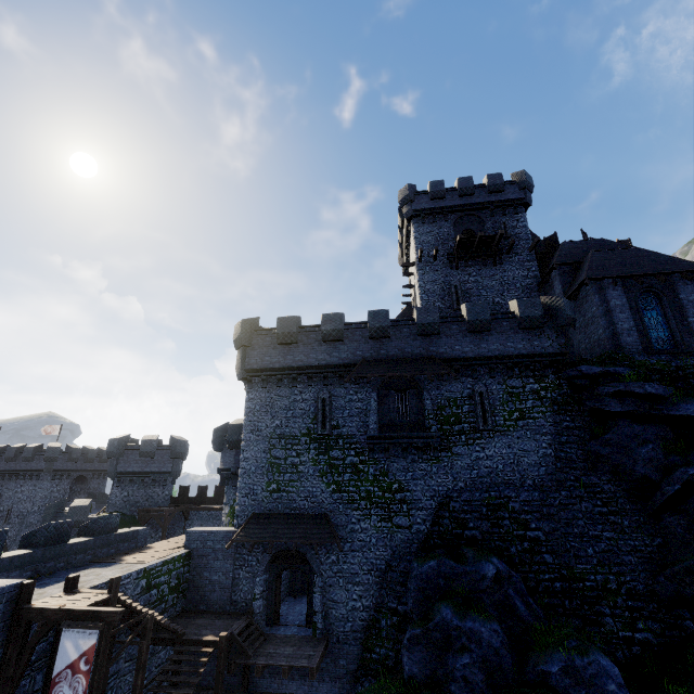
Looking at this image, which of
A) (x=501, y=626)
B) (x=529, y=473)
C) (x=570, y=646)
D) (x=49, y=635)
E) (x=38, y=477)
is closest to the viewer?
(x=49, y=635)

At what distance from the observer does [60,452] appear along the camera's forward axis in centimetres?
4419

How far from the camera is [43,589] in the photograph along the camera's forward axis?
1296 centimetres

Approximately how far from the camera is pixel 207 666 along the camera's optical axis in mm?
17547

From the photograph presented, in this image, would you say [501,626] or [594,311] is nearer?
[501,626]

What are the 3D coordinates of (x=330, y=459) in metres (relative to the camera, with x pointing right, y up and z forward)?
(-0.98, -6.55, 20.25)

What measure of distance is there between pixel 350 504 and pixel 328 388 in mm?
6760

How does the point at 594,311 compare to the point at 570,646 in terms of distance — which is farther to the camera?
the point at 594,311

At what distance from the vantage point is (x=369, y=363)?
2120 cm

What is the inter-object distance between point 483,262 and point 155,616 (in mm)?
30258

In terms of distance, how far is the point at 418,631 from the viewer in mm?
14328

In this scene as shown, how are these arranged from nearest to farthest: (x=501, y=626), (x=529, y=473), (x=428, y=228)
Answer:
(x=501, y=626)
(x=529, y=473)
(x=428, y=228)

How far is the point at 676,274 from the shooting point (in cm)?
2072

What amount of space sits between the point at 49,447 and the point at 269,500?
40.0 m

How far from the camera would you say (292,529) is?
61.7 feet

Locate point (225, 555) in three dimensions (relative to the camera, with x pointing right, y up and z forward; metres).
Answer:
(-6.75, -11.54, 19.19)

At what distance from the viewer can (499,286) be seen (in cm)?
2836

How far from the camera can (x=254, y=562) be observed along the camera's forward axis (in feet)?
62.2

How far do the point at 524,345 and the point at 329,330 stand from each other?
11.8 metres

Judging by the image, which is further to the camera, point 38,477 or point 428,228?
point 38,477

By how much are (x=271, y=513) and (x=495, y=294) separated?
2293 centimetres

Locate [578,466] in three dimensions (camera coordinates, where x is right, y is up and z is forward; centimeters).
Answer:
(1208, -625, 1811)

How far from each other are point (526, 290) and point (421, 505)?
754 inches
